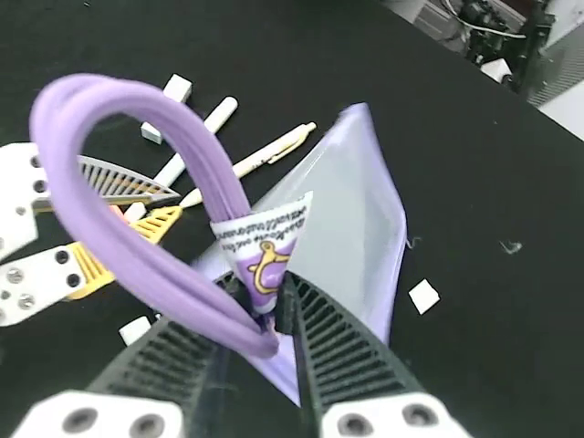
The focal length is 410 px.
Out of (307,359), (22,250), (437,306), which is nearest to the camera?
(307,359)

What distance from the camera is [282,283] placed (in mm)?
122

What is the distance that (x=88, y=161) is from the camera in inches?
7.64

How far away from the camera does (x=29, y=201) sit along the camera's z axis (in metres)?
0.164

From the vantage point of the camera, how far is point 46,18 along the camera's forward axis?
14.19 inches

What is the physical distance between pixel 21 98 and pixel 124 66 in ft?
0.282

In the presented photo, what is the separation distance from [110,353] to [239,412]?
104 mm

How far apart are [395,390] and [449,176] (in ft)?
1.169

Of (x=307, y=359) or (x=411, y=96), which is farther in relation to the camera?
(x=411, y=96)

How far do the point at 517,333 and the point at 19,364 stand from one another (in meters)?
0.405

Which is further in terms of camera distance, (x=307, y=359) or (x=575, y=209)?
(x=575, y=209)

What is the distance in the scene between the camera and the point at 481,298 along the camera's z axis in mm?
378

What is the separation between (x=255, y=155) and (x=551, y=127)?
0.330m

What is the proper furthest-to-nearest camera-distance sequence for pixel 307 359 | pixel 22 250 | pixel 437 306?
pixel 437 306 → pixel 22 250 → pixel 307 359

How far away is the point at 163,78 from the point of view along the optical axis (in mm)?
368

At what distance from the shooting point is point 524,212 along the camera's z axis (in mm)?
413

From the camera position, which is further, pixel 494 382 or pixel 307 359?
pixel 494 382

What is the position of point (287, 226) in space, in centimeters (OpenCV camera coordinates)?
(0.0, 0.3, 11.4)

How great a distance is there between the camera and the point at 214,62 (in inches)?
15.13

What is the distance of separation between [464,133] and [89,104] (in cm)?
41.3

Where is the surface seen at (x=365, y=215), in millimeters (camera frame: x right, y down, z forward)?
(72, 1, 375)

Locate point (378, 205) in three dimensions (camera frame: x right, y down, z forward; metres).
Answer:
(0.085, -0.008, 0.381)

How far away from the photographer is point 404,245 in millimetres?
376
